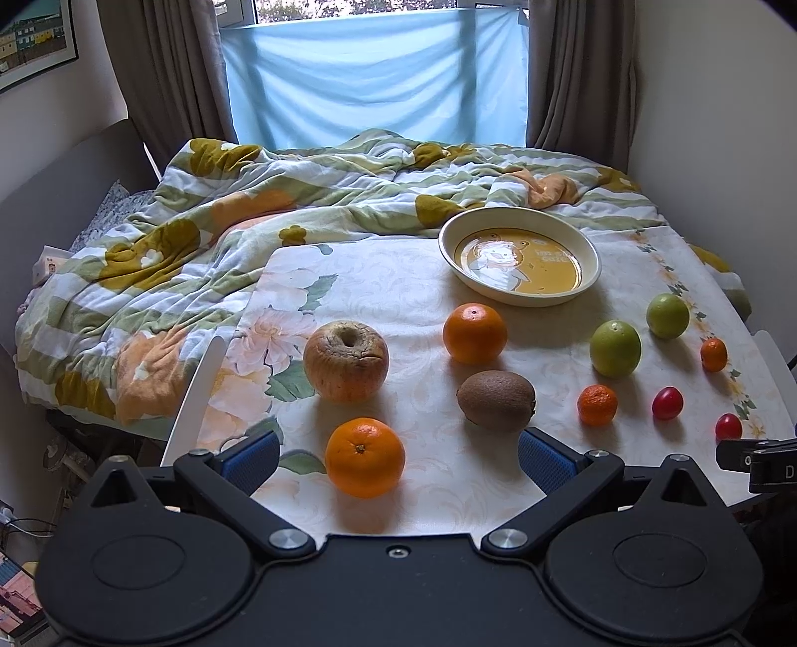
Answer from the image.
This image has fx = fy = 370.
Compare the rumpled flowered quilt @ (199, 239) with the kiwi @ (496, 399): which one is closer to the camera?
The kiwi, I think.
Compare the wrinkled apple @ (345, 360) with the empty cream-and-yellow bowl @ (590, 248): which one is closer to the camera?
The wrinkled apple, I think.
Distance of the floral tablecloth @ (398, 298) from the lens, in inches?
That's 15.9 in.
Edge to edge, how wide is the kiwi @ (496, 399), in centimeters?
6.0 cm or so.
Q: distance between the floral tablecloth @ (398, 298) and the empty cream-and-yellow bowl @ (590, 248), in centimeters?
24.6 cm or so.
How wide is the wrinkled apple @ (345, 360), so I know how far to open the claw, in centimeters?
I'd put it at 6.7 cm.
